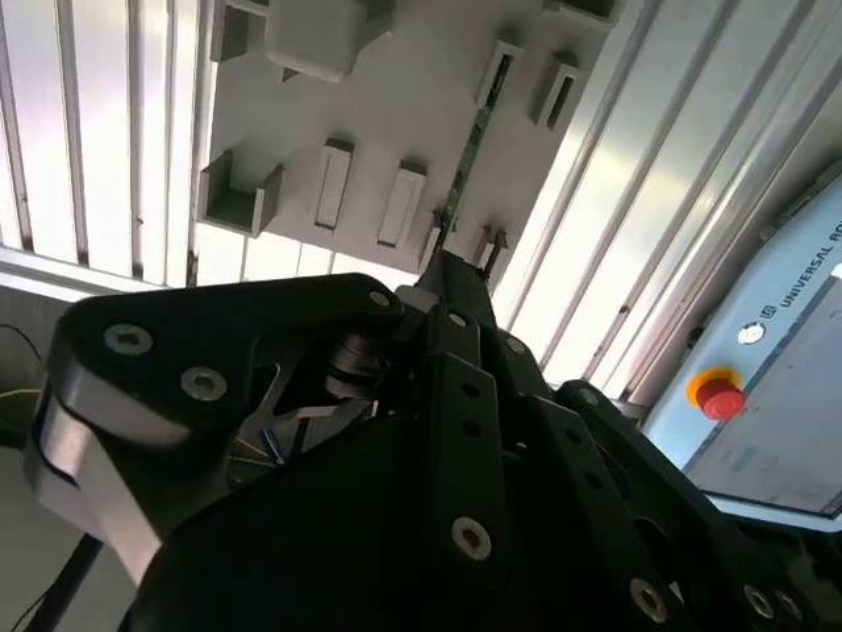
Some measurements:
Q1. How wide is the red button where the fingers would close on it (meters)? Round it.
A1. I'd say 0.03 metres.

